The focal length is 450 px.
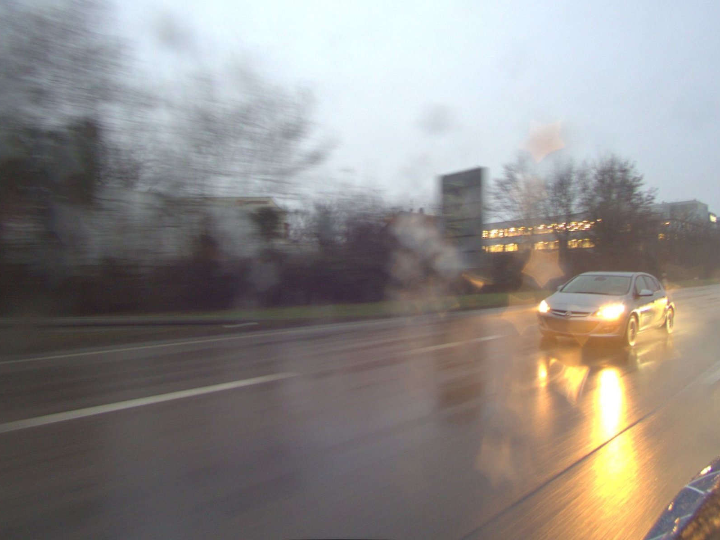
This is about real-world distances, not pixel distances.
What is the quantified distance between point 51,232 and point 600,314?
14391 millimetres

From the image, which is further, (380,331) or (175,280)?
(175,280)

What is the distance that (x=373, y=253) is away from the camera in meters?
20.8

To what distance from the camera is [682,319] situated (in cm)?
1224

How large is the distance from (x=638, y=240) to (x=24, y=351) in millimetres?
51830

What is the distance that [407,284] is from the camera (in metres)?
21.0

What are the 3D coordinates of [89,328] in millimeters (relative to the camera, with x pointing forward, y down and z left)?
(8889, 1154, 5511)

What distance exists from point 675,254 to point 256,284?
6920 cm

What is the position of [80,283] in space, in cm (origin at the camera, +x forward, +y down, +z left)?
(1209, 37, 775)

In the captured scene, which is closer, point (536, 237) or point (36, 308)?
point (36, 308)

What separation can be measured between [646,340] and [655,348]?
2.66 feet

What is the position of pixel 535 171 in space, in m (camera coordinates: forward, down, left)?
(38.06, -7.93, -14.71)

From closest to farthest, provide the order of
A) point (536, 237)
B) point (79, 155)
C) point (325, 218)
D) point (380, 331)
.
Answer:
point (380, 331), point (79, 155), point (325, 218), point (536, 237)

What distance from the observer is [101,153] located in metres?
13.6

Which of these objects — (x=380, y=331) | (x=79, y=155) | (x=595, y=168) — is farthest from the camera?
(x=595, y=168)

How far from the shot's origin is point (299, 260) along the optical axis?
16806mm

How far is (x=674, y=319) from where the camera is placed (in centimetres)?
1090

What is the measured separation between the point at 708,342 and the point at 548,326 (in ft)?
10.2

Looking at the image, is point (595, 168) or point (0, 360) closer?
point (0, 360)

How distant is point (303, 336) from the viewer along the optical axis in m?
9.33

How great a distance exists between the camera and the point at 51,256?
489 inches

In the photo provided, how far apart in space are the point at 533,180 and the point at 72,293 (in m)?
36.1

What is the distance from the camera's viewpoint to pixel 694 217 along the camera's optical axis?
70.9 m
